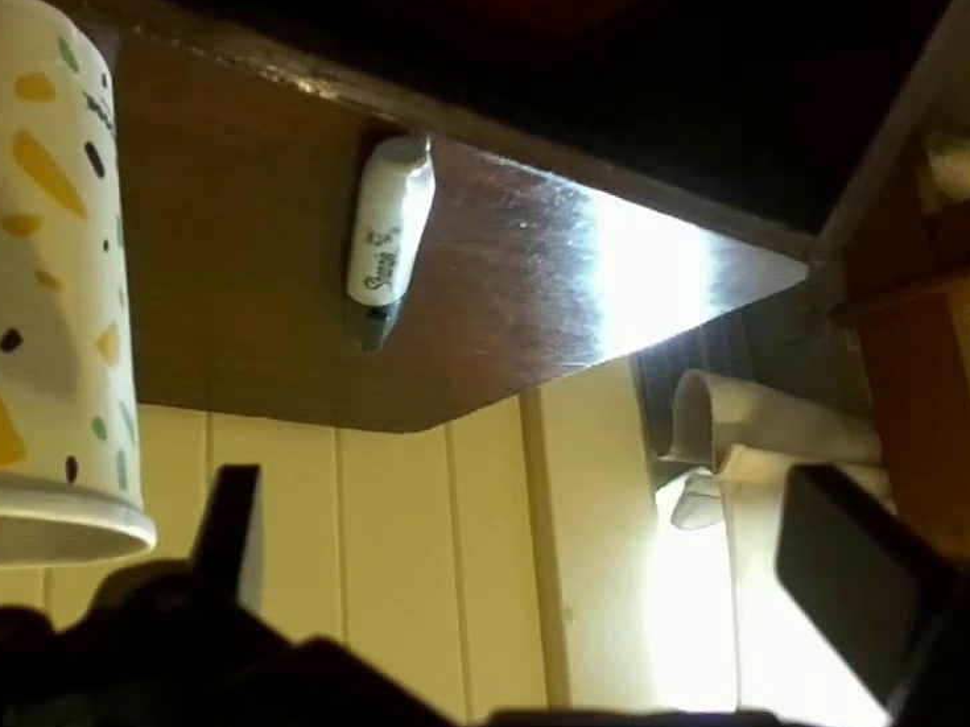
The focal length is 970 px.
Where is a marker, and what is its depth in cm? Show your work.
Location: (395, 221)
Endpoints: (352, 235), (418, 246)
Apparent size = √((418 − 352)² + (246 − 235)²) = 67 px
Real size ≈ 2.0 cm
Depth = focal length × real size / apparent size = 970 × 2.0 / 67 = 29.0 cm
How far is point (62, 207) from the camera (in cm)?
19.0
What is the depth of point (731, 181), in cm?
35.4
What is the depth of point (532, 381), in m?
0.473
